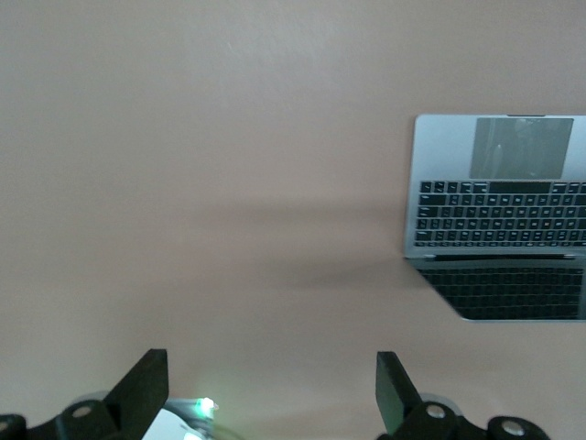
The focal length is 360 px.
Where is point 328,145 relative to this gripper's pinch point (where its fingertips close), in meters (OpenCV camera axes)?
(0.056, -0.172, 0.332)

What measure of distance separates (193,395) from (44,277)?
312 mm

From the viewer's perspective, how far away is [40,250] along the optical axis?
535 mm

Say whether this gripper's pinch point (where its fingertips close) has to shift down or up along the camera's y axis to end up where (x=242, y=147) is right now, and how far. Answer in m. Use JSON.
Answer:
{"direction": "up", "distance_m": 0.169}

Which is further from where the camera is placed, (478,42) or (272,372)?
(272,372)

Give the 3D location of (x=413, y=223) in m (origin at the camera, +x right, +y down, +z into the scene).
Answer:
(0.174, -0.001, 0.526)

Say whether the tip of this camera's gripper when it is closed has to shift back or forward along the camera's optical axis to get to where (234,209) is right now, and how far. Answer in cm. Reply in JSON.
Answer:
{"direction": "forward", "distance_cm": 35.7}

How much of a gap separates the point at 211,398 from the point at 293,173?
420 mm

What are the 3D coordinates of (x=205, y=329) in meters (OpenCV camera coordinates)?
(-0.148, 0.172, 0.579)

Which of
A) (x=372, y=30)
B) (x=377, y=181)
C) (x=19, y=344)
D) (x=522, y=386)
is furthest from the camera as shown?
(x=522, y=386)

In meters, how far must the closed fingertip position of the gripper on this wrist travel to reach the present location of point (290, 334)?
0.435

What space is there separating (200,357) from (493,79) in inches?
24.07

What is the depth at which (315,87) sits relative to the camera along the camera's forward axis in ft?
1.552

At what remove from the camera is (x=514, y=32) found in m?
0.456

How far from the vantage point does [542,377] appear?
616mm

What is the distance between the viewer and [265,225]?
528mm

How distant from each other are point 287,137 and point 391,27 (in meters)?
0.193

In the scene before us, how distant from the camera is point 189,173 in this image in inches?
19.85

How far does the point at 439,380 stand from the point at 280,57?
1.907 ft

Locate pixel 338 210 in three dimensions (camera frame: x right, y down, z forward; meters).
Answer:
(0.063, -0.020, 0.523)

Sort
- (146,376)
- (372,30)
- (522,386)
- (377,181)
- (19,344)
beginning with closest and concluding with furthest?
(146,376), (372,30), (377,181), (19,344), (522,386)

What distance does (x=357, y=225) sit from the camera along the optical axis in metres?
0.531

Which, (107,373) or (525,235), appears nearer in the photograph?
(525,235)

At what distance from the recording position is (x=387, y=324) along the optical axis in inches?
22.83

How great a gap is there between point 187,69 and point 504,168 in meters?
0.460

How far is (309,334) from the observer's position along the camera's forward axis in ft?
1.914

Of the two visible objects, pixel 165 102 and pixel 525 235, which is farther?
pixel 525 235
